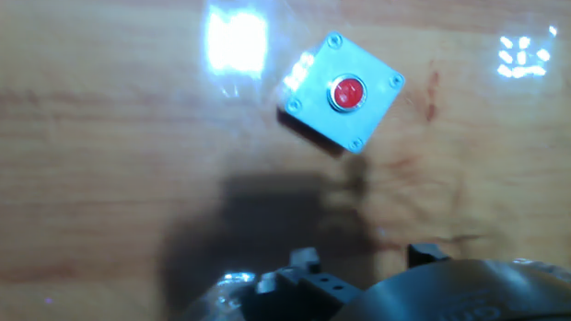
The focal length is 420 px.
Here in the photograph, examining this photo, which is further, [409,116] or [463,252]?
[463,252]

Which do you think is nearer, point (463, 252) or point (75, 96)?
point (75, 96)

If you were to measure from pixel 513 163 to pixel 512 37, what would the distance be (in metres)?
0.132

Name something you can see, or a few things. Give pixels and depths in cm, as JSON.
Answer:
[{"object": "worktop", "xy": [99, 177], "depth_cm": 40.4}, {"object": "button", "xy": [349, 90], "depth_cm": 32.3}]

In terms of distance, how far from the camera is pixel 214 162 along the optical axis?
1.356 ft

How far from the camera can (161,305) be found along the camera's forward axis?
0.428 meters

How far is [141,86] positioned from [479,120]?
1.125 feet

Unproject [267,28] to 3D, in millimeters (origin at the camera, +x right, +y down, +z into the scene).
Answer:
(-17, -128, 403)

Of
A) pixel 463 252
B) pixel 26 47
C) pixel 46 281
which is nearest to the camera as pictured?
pixel 26 47

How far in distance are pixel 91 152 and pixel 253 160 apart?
6.05 inches

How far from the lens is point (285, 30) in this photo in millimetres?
405

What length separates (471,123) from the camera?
0.436 m

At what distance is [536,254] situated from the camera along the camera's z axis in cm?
46.7

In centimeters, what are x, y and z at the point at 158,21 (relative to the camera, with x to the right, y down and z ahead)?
(-11.8, -13.0, 39.3)

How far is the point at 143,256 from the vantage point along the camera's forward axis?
41.8cm

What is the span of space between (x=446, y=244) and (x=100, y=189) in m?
0.361

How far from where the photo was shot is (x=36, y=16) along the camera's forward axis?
0.382 meters

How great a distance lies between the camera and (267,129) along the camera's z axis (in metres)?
0.415
